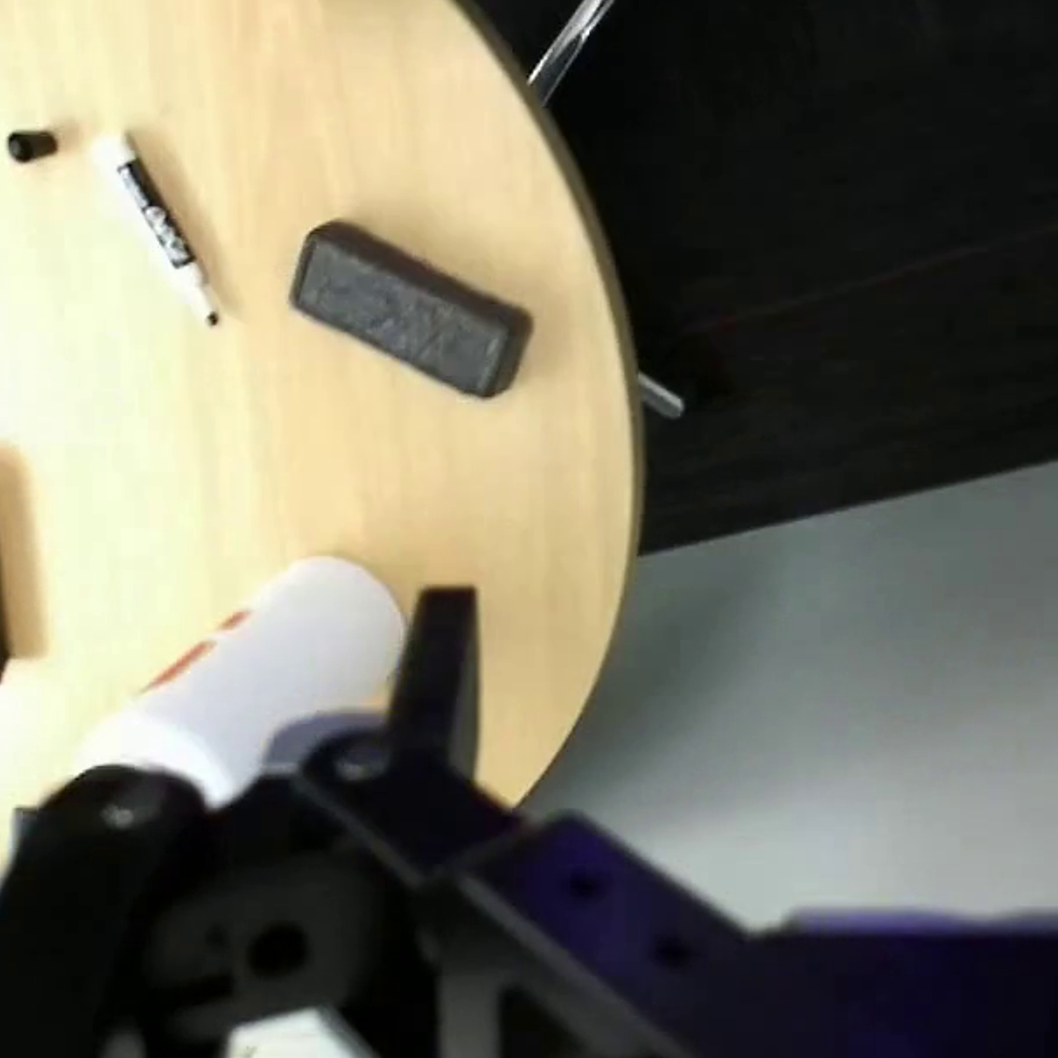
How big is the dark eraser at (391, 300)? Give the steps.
Physical size ≈ 13.0 cm
Edge pixels: (301, 256), (518, 363)
Apparent size = √((518 - 301)² + (363 - 256)²) = 242 px
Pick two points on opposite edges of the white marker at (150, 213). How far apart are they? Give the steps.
Physical size ≈ 11.9 cm
Edge pixels: (102, 136), (218, 321)
Apparent size = √((218 - 102)² + (321 - 136)²) = 218 px
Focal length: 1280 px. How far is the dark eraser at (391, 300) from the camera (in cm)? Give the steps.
Depth = focal length · physical size / apparent size = 1280 · 13.0 / 242 = 68.8 cm
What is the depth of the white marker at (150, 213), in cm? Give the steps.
Depth = focal length · physical size / apparent size = 1280 · 11.9 / 218 = 69.9 cm
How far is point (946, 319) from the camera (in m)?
1.38
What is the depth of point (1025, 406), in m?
1.39
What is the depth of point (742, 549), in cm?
143.3
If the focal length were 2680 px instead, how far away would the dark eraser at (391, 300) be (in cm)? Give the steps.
Depth = focal length · physical size / apparent size = 2680 · 13.0 / 242 = 144.0 cm
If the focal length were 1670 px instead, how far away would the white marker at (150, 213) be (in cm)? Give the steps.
Depth = focal length · physical size / apparent size = 1670 · 11.9 / 218 = 91.2 cm
